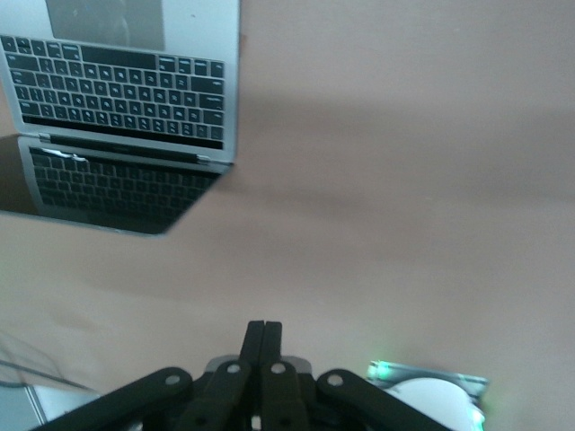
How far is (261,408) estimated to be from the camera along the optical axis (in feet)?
0.30

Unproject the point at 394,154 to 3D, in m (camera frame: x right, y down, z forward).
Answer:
(0.128, -0.076, 0.423)

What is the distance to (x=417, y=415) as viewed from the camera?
94mm

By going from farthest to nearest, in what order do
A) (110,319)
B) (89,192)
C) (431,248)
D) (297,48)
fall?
(110,319) → (431,248) → (297,48) → (89,192)

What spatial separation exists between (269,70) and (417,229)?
0.28 m

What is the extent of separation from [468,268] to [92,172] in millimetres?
494

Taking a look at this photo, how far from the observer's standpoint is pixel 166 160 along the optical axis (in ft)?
1.47

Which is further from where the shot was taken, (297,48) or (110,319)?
(110,319)

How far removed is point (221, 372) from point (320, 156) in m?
0.35

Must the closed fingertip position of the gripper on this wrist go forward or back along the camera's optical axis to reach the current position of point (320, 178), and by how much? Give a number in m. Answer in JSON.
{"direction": "forward", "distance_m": 0.285}

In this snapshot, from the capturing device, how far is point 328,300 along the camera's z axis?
543mm

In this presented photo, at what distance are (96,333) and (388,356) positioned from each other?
1.758 feet

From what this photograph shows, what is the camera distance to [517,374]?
57.0 cm

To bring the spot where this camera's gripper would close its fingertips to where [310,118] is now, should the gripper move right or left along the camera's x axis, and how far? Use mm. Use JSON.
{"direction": "right", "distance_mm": 35}

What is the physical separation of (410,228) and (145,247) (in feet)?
1.29

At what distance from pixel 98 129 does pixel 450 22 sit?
432mm

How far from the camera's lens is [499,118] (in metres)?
0.39

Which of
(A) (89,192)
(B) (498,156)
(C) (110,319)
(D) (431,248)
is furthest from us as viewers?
(C) (110,319)

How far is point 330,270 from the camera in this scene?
1.693ft

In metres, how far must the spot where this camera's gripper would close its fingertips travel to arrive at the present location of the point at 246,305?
0.42

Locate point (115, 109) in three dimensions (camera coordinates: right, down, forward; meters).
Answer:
(-0.218, -0.134, 0.432)

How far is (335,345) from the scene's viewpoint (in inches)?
23.17

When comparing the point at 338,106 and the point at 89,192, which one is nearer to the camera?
the point at 89,192

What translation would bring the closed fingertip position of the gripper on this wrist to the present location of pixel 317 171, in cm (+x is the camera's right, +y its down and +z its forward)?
(4.6, -11.7, 28.1)

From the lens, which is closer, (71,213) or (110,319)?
(71,213)

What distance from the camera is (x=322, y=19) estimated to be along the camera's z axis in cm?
36.5

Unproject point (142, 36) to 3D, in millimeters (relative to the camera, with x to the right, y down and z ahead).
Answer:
(-165, -203, 386)
